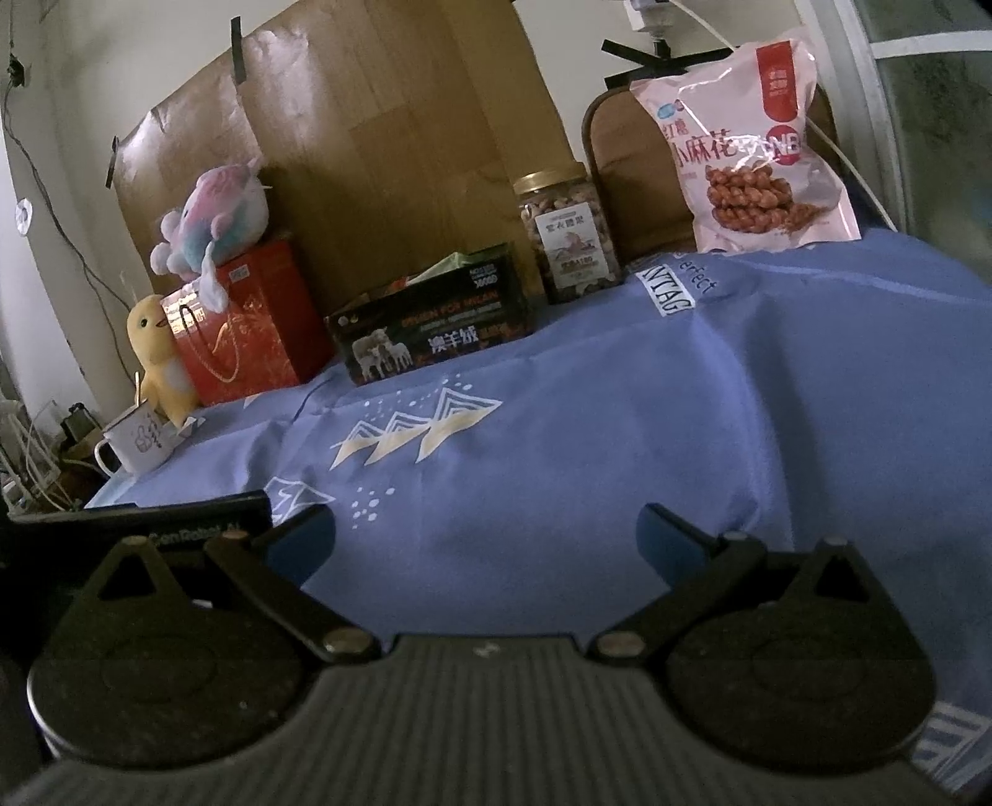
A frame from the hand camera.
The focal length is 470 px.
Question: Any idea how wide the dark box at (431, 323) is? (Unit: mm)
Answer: I'd estimate 84 millimetres.

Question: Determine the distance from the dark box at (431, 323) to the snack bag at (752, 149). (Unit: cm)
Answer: Around 36.9 centimetres.

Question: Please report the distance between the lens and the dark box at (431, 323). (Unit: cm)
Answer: The depth is 43.6 centimetres.

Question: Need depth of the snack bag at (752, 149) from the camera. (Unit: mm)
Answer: Depth: 350 millimetres.

